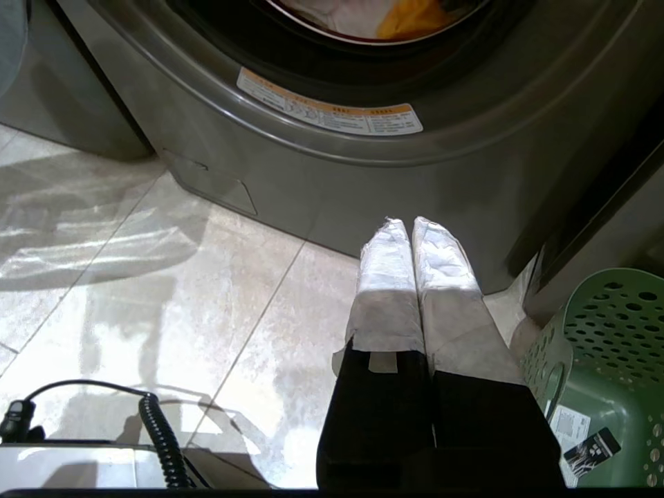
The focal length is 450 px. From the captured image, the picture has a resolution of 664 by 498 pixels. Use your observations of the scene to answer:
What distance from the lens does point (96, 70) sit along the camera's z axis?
0.736 meters

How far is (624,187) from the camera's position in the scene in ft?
1.472

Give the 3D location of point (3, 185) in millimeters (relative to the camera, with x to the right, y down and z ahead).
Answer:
(-642, -125, 940)

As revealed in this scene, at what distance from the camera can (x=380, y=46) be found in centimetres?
54.8

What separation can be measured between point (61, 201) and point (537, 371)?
0.897 m

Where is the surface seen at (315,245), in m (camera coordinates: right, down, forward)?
(-0.027, -0.008, 0.838)

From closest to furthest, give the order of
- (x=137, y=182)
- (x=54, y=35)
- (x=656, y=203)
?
(x=656, y=203) → (x=54, y=35) → (x=137, y=182)

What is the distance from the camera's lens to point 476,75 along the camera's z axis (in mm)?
423

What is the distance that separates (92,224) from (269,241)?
13.40 inches

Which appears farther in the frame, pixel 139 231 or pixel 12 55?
pixel 139 231

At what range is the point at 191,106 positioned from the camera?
2.015ft

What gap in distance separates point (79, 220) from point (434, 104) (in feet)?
2.393

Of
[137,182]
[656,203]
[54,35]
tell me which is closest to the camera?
[656,203]

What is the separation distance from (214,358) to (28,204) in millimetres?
498

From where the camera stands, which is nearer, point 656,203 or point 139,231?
point 656,203

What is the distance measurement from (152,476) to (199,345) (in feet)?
1.064

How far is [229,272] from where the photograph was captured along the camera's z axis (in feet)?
2.713

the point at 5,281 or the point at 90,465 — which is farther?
the point at 5,281

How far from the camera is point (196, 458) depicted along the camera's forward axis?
0.694 m

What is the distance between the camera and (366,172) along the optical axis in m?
0.567

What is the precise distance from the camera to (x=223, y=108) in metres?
0.589

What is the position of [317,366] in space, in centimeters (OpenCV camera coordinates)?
(-2.2, 19.3, 74.0)

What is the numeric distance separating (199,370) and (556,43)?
0.675 meters
